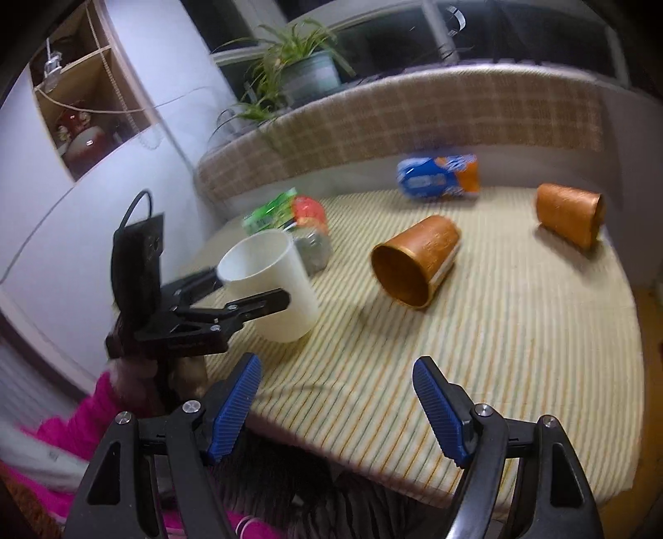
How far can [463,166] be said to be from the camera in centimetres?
29.6

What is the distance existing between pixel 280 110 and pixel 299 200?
233 mm

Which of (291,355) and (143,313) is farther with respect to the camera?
(291,355)

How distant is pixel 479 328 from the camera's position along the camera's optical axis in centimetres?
20.3

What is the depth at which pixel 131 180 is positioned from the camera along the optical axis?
47.1 cm

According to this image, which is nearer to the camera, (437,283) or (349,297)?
(437,283)

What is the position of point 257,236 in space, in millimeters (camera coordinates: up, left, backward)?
(52, 77, -249)

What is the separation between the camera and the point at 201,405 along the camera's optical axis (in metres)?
0.072

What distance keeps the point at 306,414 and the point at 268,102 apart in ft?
1.619

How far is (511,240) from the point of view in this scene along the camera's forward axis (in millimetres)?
251

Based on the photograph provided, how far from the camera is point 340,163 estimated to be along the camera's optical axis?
454mm

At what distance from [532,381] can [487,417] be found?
14.2cm

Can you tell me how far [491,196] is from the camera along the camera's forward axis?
0.320 m

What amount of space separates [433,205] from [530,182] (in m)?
0.193

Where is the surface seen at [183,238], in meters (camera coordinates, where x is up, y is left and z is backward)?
(0.142, 0.433, -0.637)

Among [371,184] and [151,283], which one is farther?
[371,184]

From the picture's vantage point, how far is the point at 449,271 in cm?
26.1
